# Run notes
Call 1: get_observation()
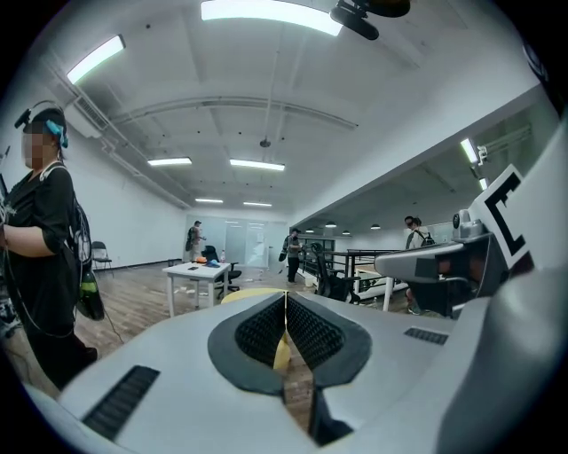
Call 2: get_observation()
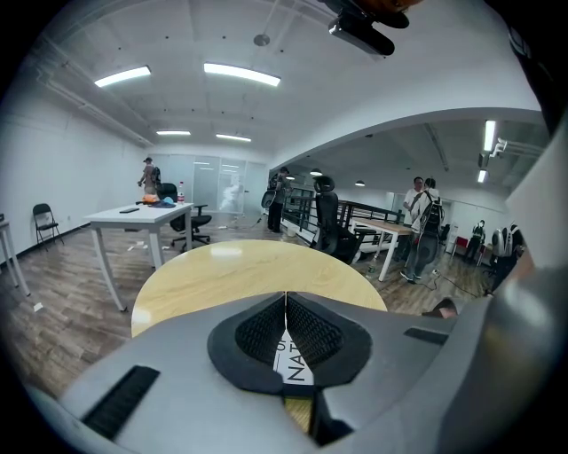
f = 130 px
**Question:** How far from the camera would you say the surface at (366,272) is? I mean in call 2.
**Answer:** approximately 1.74 metres

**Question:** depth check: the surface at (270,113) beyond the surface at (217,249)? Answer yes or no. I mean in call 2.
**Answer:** yes

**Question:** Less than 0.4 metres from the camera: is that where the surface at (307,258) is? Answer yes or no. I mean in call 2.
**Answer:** no

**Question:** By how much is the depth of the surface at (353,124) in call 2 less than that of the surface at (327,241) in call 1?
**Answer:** 4.76 metres

